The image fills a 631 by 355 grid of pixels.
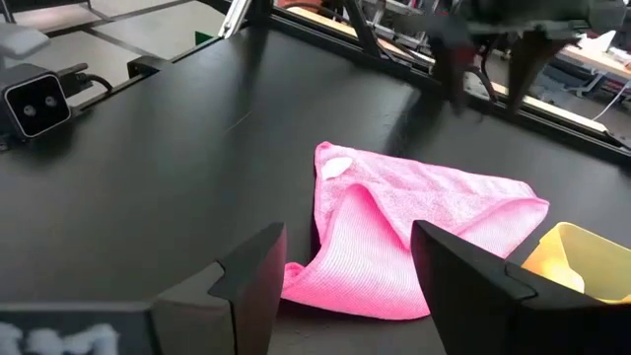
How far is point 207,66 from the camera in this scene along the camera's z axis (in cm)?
41.9

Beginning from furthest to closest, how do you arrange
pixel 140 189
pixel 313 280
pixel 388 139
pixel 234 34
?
pixel 234 34 → pixel 388 139 → pixel 140 189 → pixel 313 280

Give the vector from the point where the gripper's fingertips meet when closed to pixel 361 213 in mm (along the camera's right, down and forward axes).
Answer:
(28, 12, 172)

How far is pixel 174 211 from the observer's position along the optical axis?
9.82 inches

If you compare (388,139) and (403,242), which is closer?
(403,242)

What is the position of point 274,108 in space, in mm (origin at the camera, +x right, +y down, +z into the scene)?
(-51, -85, 391)

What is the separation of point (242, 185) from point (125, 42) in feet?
7.612

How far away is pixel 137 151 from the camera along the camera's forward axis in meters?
0.283

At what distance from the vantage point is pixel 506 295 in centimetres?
6.0

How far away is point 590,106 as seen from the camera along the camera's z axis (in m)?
3.147

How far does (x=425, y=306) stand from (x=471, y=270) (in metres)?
0.189

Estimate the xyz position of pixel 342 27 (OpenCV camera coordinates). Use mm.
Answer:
(50, -297, 624)

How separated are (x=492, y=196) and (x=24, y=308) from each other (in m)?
0.403

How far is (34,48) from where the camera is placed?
0.667 m

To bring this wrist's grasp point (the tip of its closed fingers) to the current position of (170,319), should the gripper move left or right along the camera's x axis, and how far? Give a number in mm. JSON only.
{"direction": "left", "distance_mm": 29}

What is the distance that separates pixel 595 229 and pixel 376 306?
0.340 meters

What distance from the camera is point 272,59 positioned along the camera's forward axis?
48.6 cm

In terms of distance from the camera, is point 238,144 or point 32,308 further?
point 238,144

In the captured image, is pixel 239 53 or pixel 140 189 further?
pixel 239 53

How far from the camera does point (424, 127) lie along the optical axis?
1.498 ft

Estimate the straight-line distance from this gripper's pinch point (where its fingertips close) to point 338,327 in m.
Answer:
0.137

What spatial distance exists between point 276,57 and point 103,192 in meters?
0.336

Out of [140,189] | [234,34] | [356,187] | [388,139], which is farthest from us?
[234,34]

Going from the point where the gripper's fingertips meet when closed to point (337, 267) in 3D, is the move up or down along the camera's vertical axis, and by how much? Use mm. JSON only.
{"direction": "down", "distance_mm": 44}

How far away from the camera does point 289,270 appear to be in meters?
0.232

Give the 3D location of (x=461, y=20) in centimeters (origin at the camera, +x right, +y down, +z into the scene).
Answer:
(12.1, -13.3, 26.5)
